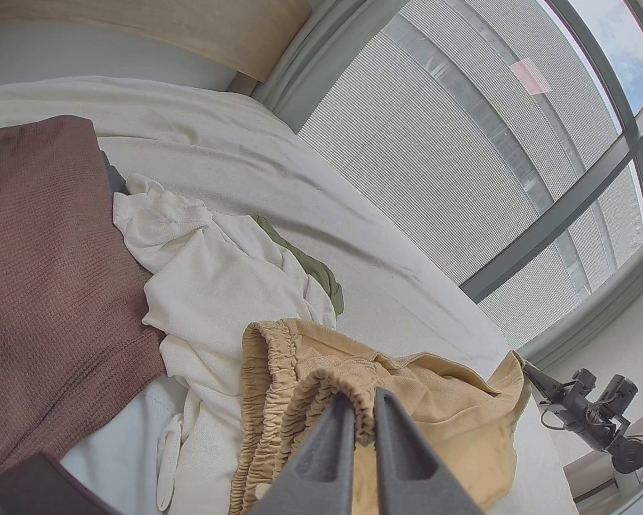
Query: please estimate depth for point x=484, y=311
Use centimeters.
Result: Somewhere near 123.3 centimeters.
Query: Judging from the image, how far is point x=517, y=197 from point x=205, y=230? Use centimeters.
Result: Around 146.2 centimeters, point to point.
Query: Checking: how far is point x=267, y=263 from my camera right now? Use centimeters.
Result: Depth: 23.6 centimeters.
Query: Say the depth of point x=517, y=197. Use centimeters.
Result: About 100.8 centimeters from the camera.
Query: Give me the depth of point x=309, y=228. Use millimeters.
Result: Depth: 433 millimeters.
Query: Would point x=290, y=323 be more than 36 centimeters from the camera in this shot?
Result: No
